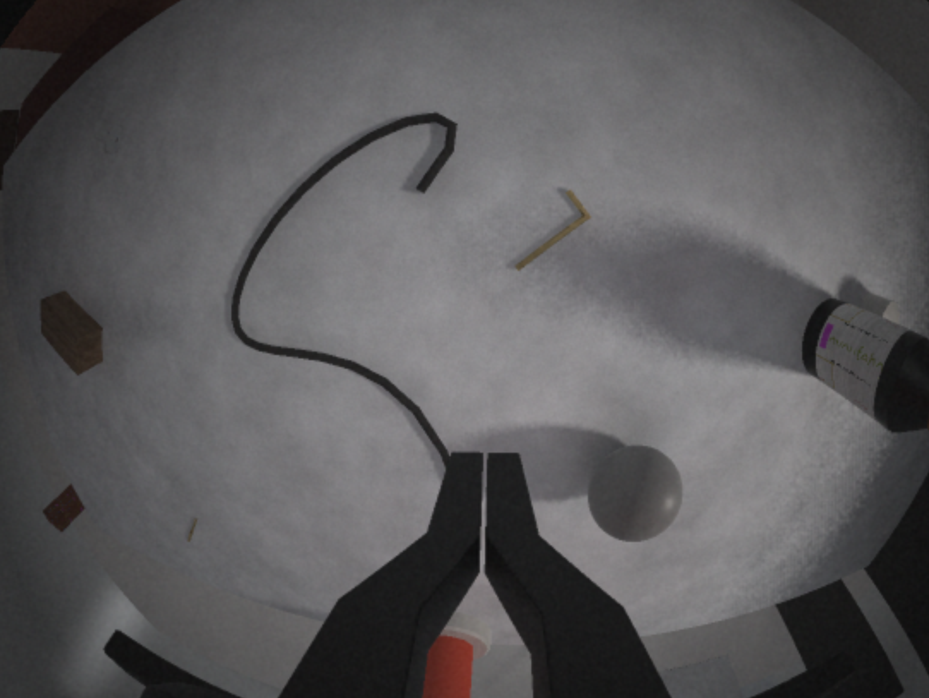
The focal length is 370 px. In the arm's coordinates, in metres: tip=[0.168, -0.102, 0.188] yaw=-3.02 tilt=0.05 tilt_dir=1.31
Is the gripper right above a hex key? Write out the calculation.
Hex key: at (561, 234)
Spot straight below the gripper: (491, 344)
Offset right in the picture ≈ 0.031 m
Offset up in the picture ≈ 0.059 m
Picture right, in the arm's axes = (cos(yaw), sin(yaw)) = (cos(-3.02), sin(-3.02)) = (-0.993, -0.121)
Picture up, in the arm's axes = (-sin(yaw), cos(yaw)) = (0.121, -0.993)
Move = offset right × picture right + offset up × picture up = 0.031 × (-0.993, -0.121) + 0.059 × (0.121, -0.993) = (-0.024, -0.062) m
Goal = tip + move = (0.168, -0.102) + (-0.024, -0.062) = (0.144, -0.164) m
Length of the move = √((-0.024)² + (-0.062)²) = 0.066 m
Lined up (within 0.02 m)? 0.066 ≥ 0.02, so no
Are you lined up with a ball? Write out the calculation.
Ball: at (635, 493)
Spot straight below the gripper: (491, 344)
Offset right in the picture ≈ 0.076 m
Offset up in the picture ≈ -0.058 m
Picture right, in the arm's axes = (cos(yaw), sin(yaw)) = (cos(-3.02), sin(-3.02)) = (-0.993, -0.121)
Picture up, in the arm's axes = (-sin(yaw), cos(yaw)) = (0.121, -0.993)
Move = offset right × picture right + offset up × picture up = 0.076 × (-0.993, -0.121) + (-0.058) × (0.121, -0.993) = (-0.082, 0.048) m
Goal = tip + move = (0.168, -0.102) + (-0.082, 0.048) = (0.086, -0.054) m
Length of the move = √((-0.082)² + 0.048²) = 0.095 m
Lined up (within 0.02 m)? 0.095 ≥ 0.02, so no
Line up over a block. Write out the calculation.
Block: at (81, 331)
Spot straight below the gripper: (491, 344)
Offset right in the picture ≈ -0.342 m
Offset up in the picture ≈ 0.022 m
Picture right, in the arm's axes = (cos(yaw), sin(yaw)) = (cos(-3.02), sin(-3.02)) = (-0.993, -0.121)
Picture up, in the arm's axes = (-sin(yaw), cos(yaw)) = (0.121, -0.993)
Move = offset right × picture right + offset up × picture up = -0.342 × (-0.993, -0.121) + 0.022 × (0.121, -0.993) = (0.342, 0.020) m
Goal = tip + move = (0.168, -0.102) + (0.342, 0.020) = (0.510, -0.082) m
Length of the move = √(0.342² + 0.020²) = 0.343 m
Lined up to begin with (within 0.02 m)? 0.343 ≥ 0.02, so no
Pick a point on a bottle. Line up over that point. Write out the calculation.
Bottle: at (871, 373)
Spot straight below the gripper: (491, 344)
Offset right in the picture ≈ 0.208 m
Offset up in the picture ≈ 0.021 m (measured parallel to the ground, though from here the point appears below the landing spot)
Picture right, in the arm's axes = (cos(yaw), sin(yaw)) = (cos(-3.02), sin(-3.02)) = (-0.993, -0.121)
Picture up, in the arm's axes = (-sin(yaw), cos(yaw)) = (0.121, -0.993)
Move = offset right × picture right + offset up × picture up = 0.208 × (-0.993, -0.121) + 0.021 × (0.121, -0.993) = (-0.204, -0.046) m
Goal = tip + move = (0.168, -0.102) + (-0.204, -0.046) = (-0.036, -0.148) m
Length of the move = √((-0.204)² + (-0.046)²) = 0.209 m
Lined up to begin with (within 0.02 m)? 0.209 ≥ 0.02, so no
